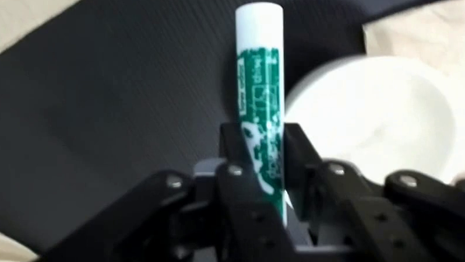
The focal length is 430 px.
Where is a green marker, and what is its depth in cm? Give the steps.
Location: (260, 16)
Edge pixels: (239, 114), (283, 113)
Apparent size = sqrt((283 - 239)**2 + (114 - 113)**2) = 44 px
Actual size ~ 1.6 cm
Distance = focal length * actual size / apparent size = 430 * 1.6 / 44 = 15.6 cm
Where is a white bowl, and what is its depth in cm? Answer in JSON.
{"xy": [376, 108], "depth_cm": 32.8}
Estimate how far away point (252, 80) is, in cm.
16.1
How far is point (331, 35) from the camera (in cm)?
31.4
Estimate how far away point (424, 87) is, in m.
0.286
